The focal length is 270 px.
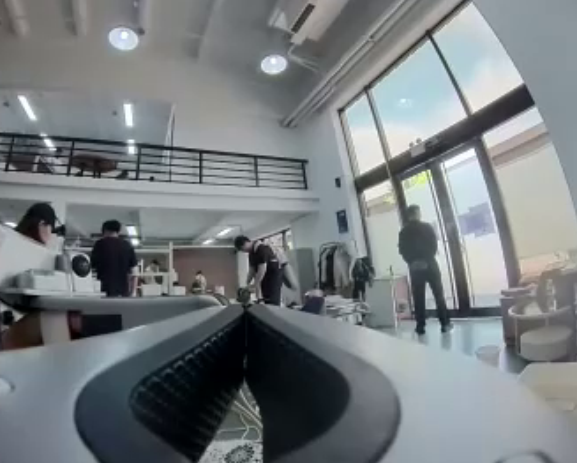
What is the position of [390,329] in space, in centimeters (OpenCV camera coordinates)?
(155.8, 151.3, 403.8)

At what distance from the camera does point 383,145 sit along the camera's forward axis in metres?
4.69

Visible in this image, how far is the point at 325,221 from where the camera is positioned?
5.99 metres

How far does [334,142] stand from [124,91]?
481.5cm

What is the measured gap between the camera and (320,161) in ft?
19.63

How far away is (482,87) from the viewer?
3011mm

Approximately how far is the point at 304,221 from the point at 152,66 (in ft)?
17.17

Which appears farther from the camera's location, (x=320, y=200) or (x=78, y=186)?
(x=320, y=200)

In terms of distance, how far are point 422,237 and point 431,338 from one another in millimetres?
1317

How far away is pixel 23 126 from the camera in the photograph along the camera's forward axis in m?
5.16

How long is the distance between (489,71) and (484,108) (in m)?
0.53

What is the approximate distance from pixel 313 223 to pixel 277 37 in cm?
430.1

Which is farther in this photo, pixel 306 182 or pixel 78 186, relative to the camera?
pixel 306 182

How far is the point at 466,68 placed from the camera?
10.264 ft

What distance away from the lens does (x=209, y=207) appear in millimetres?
5084

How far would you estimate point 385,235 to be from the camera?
16.058 ft

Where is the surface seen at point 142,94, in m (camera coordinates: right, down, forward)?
(-3.202, -2.931, 4.795)

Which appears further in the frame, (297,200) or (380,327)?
(297,200)

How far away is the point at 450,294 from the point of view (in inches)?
149.91

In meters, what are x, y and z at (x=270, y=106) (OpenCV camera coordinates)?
(-0.392, -3.066, 6.128)

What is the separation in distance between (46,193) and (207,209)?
3.04 m
